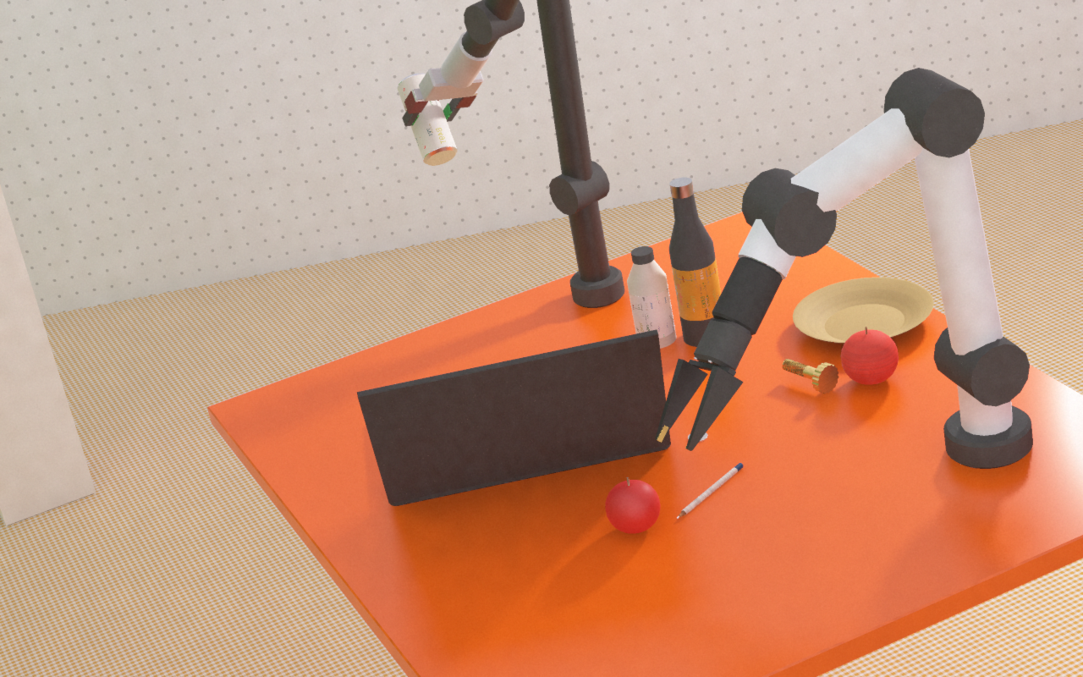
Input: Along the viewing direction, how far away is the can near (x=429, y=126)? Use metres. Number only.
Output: 3.24
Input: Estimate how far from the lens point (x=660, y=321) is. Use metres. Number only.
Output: 2.96
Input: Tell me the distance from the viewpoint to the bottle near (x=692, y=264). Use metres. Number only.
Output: 2.90
